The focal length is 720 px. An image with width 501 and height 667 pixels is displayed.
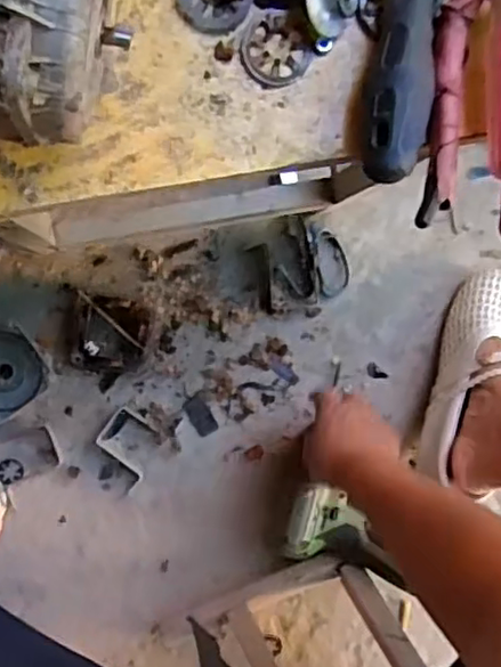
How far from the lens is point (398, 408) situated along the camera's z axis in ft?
2.592

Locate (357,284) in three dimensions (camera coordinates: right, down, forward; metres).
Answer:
(0.114, -0.052, 0.786)

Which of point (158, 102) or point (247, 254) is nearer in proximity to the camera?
point (158, 102)

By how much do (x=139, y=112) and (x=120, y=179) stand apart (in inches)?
1.19

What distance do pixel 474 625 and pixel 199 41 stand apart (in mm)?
309

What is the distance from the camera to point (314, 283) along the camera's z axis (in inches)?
30.31

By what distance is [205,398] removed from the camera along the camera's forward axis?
76.7 cm

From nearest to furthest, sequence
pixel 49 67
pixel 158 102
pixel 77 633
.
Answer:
pixel 49 67 → pixel 158 102 → pixel 77 633

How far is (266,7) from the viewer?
1.081 ft

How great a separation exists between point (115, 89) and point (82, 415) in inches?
19.34

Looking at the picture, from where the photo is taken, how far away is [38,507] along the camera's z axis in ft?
2.434

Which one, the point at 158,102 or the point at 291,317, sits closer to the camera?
the point at 158,102

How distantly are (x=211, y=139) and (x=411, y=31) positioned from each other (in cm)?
9.4

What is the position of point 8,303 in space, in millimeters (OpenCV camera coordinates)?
(-248, -30, 733)

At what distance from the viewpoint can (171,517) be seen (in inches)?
30.15

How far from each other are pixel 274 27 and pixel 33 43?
0.413ft

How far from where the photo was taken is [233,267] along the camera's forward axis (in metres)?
0.765

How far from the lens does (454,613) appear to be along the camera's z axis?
39.1 centimetres

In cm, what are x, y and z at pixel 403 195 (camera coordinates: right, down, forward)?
(16.3, -14.7, 80.2)

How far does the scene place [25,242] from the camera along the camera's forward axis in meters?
0.628

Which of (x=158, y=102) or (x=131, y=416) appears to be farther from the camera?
(x=131, y=416)

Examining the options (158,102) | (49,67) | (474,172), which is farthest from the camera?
(474,172)

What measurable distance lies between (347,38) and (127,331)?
463 millimetres
